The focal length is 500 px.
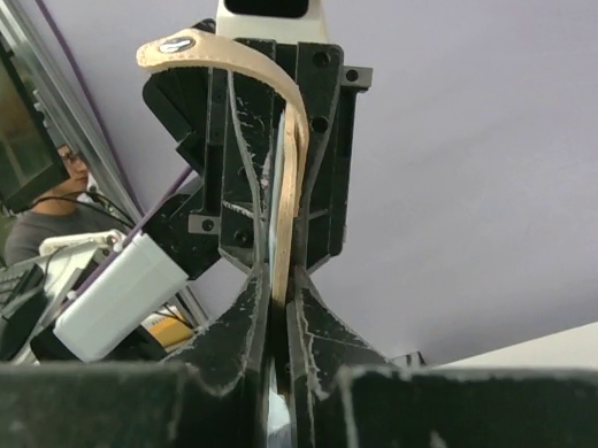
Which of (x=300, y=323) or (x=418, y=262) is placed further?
(x=418, y=262)

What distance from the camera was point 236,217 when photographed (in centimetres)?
22.7

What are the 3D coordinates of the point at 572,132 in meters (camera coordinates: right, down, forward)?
(0.333, -0.112, 0.614)

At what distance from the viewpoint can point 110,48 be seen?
66.5cm

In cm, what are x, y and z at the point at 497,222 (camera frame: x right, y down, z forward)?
(26.6, -0.2, 67.5)

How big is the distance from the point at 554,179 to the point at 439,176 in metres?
0.142

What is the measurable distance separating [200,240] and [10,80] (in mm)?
374

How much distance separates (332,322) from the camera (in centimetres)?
9.9

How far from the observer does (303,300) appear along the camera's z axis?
0.111m

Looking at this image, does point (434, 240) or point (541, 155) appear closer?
point (541, 155)

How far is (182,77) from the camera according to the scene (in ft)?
1.011

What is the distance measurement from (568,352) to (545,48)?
0.375 meters

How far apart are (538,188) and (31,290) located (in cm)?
66.1

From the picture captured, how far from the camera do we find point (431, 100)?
62.5 cm

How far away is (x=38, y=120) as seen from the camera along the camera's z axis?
1.853 feet

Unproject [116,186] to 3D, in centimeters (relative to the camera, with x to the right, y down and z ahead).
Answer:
(-26.7, -5.5, 71.6)

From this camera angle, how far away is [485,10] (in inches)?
22.61

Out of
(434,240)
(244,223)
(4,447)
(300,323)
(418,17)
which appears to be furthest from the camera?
(434,240)

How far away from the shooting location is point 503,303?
28.46 inches

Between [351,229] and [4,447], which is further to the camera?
[351,229]

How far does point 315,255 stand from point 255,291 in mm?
116

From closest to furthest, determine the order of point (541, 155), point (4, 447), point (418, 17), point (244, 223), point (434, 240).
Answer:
point (4, 447), point (244, 223), point (418, 17), point (541, 155), point (434, 240)

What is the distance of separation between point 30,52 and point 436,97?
1.786 feet
